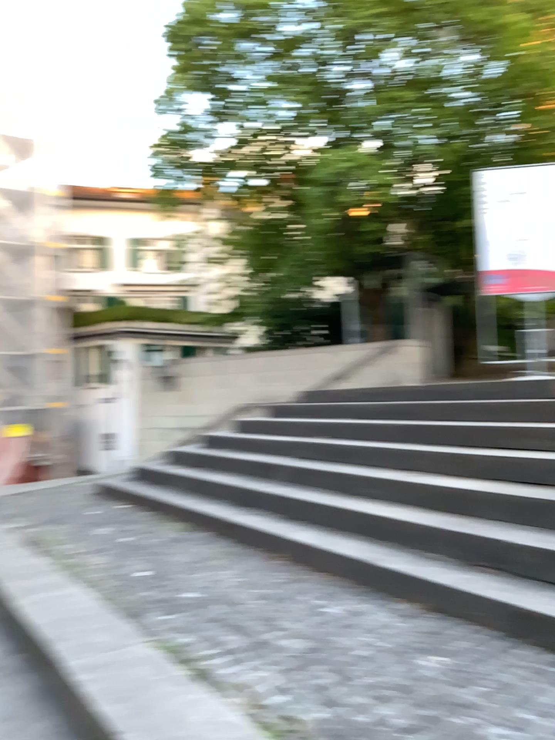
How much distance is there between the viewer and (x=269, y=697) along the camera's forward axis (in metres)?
2.01

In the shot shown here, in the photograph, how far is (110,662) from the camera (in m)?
2.34

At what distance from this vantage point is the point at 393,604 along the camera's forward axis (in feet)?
9.26

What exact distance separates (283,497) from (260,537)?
22.8 inches

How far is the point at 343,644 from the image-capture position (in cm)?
239

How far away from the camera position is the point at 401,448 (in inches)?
187

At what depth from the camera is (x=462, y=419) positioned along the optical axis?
4.82 metres

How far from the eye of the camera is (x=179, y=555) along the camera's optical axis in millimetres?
3828

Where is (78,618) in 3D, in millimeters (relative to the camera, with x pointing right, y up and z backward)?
(-920, -1191, -2875)

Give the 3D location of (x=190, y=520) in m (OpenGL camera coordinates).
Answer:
(-0.67, -1.24, -4.86)

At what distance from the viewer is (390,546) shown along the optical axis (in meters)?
3.38

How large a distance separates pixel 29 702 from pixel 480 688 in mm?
1643

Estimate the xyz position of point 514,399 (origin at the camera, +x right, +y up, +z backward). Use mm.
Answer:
(1833, -284, -4766)

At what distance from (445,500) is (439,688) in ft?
5.64

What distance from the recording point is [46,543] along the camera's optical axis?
433 centimetres

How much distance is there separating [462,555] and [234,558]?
1.36m
